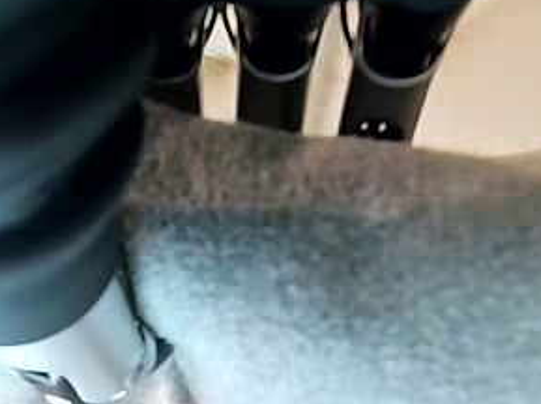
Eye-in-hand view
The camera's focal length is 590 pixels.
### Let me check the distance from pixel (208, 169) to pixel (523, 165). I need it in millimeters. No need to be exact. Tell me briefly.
47 mm or so.

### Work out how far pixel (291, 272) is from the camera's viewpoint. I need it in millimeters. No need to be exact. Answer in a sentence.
I'd say 95 mm.

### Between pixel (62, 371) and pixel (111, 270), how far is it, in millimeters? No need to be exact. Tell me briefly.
About 21 mm.

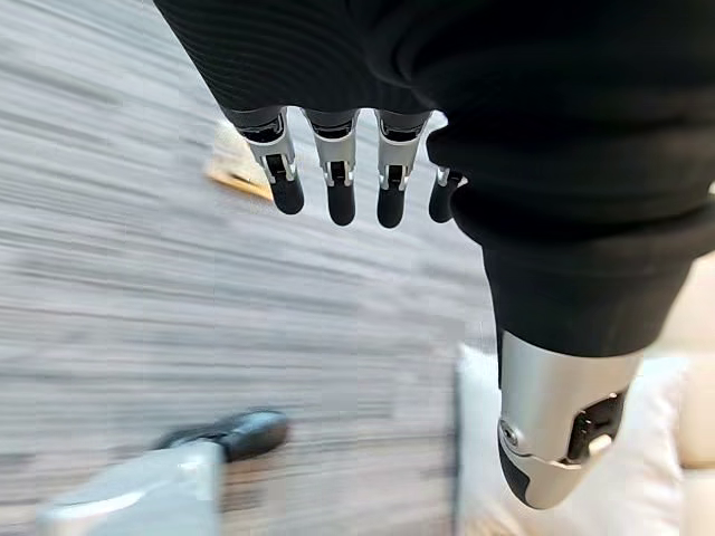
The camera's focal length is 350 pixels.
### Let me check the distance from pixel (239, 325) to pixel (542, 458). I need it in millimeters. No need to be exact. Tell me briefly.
548 mm or so.

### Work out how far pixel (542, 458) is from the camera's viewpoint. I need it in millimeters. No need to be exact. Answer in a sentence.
I'd say 69 mm.

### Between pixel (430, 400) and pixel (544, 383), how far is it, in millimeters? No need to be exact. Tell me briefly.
About 703 mm.

